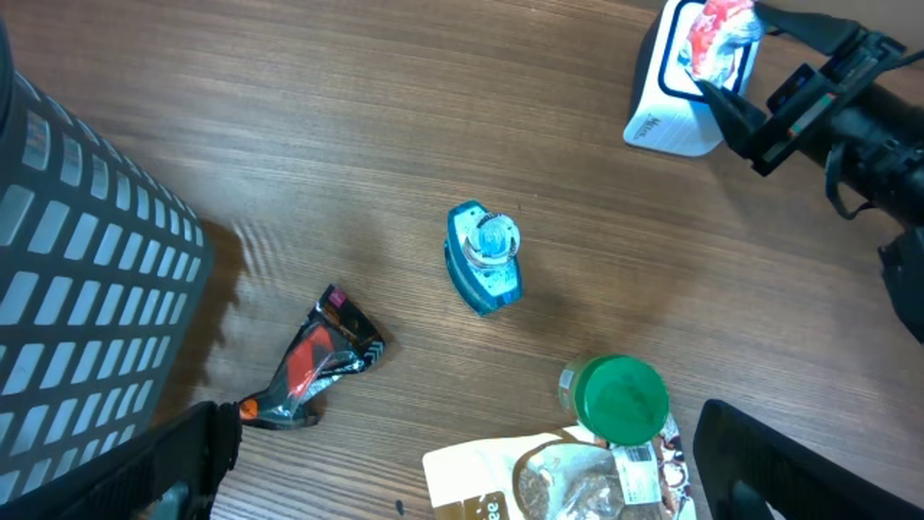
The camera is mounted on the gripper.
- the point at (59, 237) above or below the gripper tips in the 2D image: Above
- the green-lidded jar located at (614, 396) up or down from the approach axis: Down
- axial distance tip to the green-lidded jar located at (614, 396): 19.9 cm
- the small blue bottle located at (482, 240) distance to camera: 27.1 cm
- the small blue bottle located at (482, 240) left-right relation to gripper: Right
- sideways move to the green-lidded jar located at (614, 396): 11.4 cm right
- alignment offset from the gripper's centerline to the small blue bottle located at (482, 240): 1.2 cm right / 3.6 cm down
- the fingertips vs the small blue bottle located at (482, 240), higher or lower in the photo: Lower
